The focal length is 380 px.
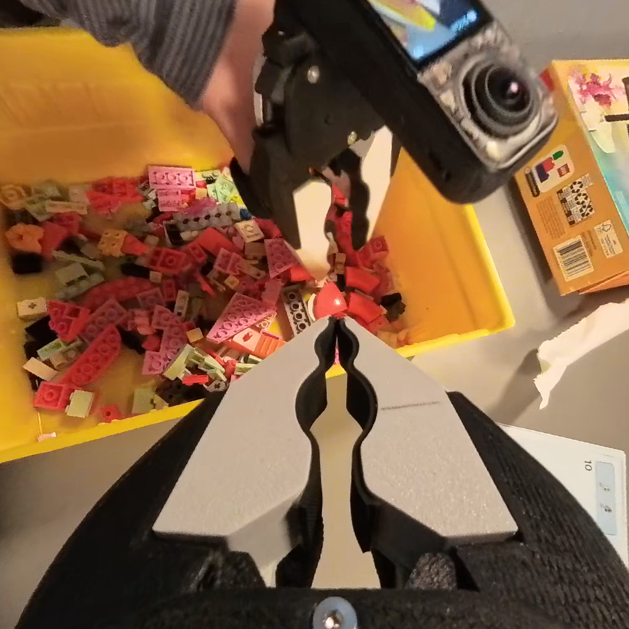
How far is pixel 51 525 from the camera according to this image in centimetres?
23.0

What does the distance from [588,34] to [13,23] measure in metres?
1.411

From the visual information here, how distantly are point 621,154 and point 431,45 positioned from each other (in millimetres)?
290

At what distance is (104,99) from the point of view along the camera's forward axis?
0.860ft

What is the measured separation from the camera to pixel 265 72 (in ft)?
0.515

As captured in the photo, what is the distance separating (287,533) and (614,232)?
13.66 inches

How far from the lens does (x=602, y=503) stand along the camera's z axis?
10.88 inches

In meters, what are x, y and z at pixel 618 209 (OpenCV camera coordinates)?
(0.237, -0.079, 0.294)

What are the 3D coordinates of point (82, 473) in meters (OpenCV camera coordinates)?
(-0.145, 0.102, 0.242)

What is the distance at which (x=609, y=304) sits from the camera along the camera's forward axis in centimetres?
32.5

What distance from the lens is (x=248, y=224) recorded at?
11.98 inches

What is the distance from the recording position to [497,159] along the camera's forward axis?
0.398 feet

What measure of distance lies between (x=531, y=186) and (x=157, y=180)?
1.032 feet

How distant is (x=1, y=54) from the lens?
0.227 m

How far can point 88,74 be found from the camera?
0.247m

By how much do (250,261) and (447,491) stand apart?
0.837 feet

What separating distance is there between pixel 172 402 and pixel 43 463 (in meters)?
0.084

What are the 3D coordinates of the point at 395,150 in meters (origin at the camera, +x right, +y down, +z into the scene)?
(0.048, -0.092, 0.231)
